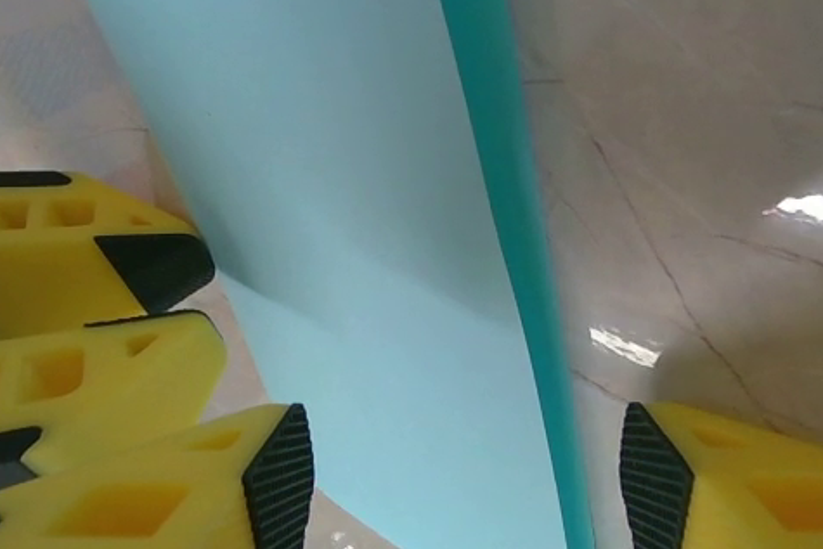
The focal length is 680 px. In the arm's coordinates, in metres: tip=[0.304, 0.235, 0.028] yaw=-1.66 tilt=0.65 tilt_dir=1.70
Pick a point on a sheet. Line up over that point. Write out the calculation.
Sheet: pixel (290, 75)
Where the gripper would land: (521, 370)
Offset right in the picture ≈ -0.042 m
Offset up in the picture ≈ 0.037 m
Picture right, in the arm's axes = (cos(yaw), sin(yaw)) = (cos(-1.66), sin(-1.66)) = (-0.089, -0.996)
Picture up, in the arm's axes = (-sin(yaw), cos(yaw)) = (0.996, -0.089)
Move = offset right · picture right + offset up · picture up = -0.042 · (-0.089, -0.996) + 0.037 · (0.996, -0.089) = (0.041, 0.039) m
Target = tip + move = (0.304, 0.235) + (0.041, 0.039) = (0.345, 0.274) m
Length of the move = √(0.041² + 0.039²) = 0.057 m
Lined up already (within 0.02 m)? 0.057 ≥ 0.02, so no
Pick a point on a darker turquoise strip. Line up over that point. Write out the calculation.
Darker turquoise strip: pixel (473, 56)
Where the gripper would land: (521, 370)
Offset right in the picture ≈ -0.008 m
Offset up in the picture ≈ 0.048 m
Picture right, in the arm's axes = (cos(yaw), sin(yaw)) = (cos(-1.66), sin(-1.66)) = (-0.089, -0.996)
Picture up, in the arm's axes = (-sin(yaw), cos(yaw)) = (0.996, -0.089)
Move = offset right · picture right + offset up · picture up = -0.008 · (-0.089, -0.996) + 0.048 · (0.996, -0.089) = (0.049, 0.004) m
Target = tip + move = (0.304, 0.235) + (0.049, 0.004) = (0.353, 0.239) m
Length of the move = √(0.049² + 0.004²) = 0.049 m
Lined up already (within 0.02 m)? 0.049 ≥ 0.02, so no
